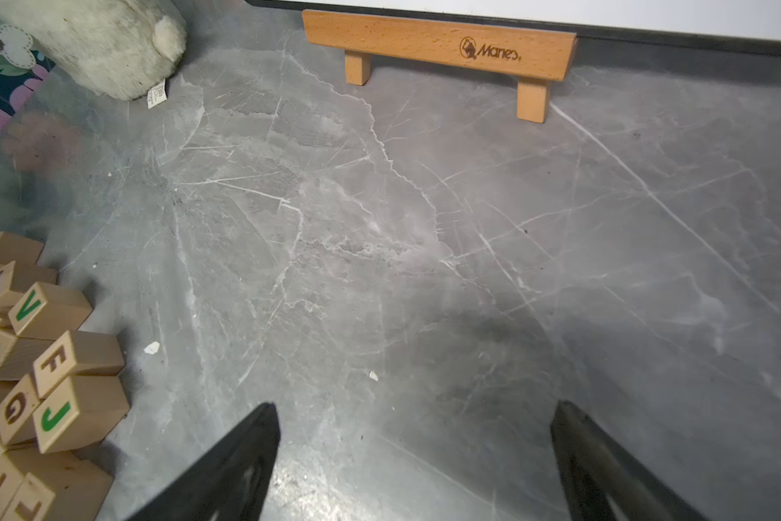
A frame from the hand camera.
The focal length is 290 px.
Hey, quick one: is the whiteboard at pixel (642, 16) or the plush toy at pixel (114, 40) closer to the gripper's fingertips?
the whiteboard

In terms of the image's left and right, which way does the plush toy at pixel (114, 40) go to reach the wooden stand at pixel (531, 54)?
right

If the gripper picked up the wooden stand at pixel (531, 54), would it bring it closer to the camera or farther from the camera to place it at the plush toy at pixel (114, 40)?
farther

